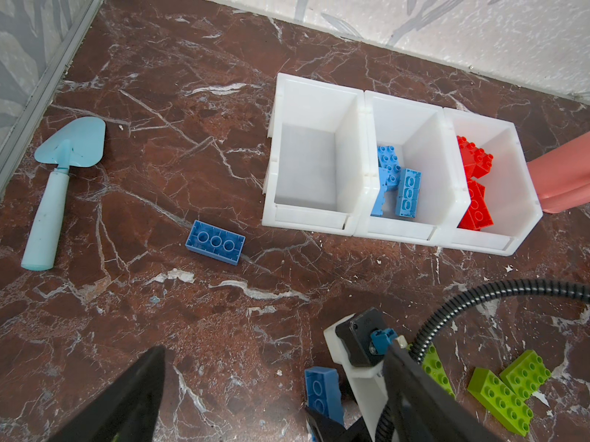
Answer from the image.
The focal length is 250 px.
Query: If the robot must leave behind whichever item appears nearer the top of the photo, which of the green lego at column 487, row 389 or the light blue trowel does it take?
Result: the green lego
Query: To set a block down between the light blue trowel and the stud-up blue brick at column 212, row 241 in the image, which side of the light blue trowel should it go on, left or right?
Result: right
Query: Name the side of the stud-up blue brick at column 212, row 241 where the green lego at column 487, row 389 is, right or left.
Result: right
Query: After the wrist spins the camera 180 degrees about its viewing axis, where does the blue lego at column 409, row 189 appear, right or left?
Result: left
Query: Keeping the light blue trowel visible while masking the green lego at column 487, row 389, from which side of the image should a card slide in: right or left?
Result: right
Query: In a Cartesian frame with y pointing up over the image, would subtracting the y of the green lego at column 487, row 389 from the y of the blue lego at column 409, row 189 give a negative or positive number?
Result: positive
